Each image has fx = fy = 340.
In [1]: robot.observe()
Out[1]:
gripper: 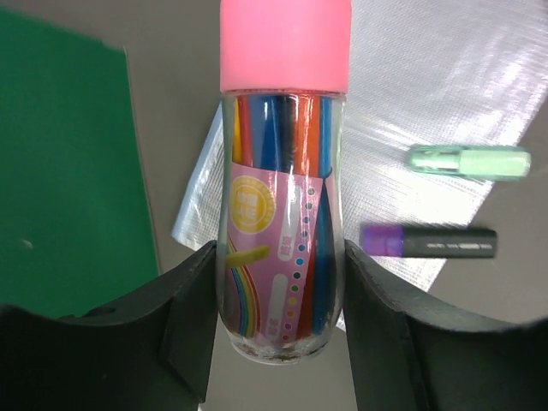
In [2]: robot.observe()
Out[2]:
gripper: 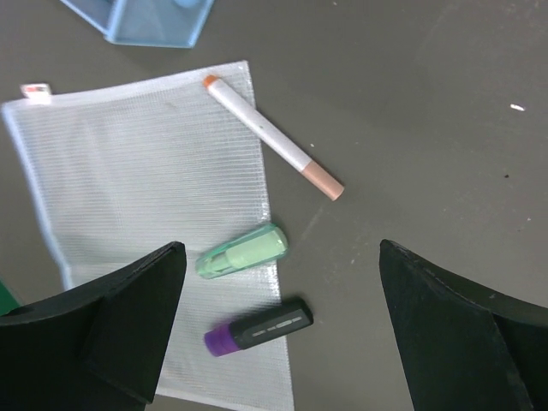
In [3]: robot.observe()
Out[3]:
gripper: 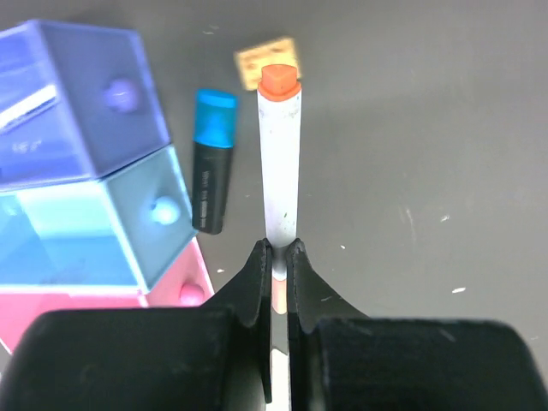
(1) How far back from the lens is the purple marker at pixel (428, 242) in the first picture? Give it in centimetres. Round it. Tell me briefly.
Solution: I'd say 27 cm.
